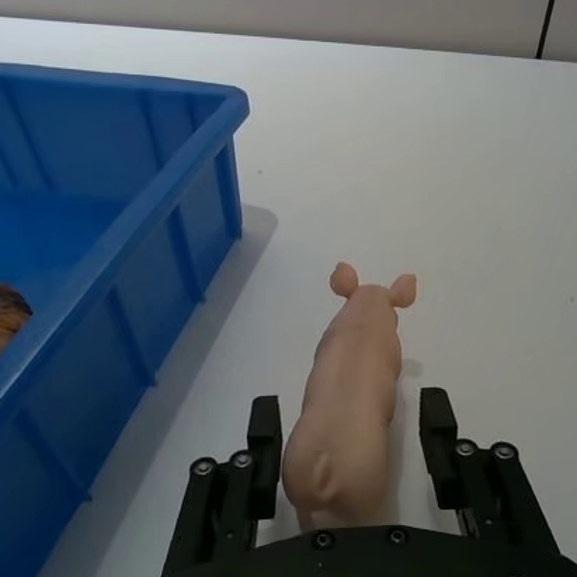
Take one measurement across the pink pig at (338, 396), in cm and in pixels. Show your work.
Actual span ≈ 2.7 cm
Endpoints: (304, 392), (395, 405)
Span in pixels = √((395 - 304)² + (405 - 392)²) = 92 px
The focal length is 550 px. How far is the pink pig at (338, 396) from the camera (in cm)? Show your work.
Distance = focal length × actual span / span in pixels = 550 × 2.7 / 92 = 16.1 cm
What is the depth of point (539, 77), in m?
0.415
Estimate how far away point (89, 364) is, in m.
0.170
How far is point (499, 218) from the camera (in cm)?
29.6
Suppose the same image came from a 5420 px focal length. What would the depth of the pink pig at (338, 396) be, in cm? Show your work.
Distance = focal length × actual span / span in pixels = 5420 × 2.7 / 92 = 159.1 cm
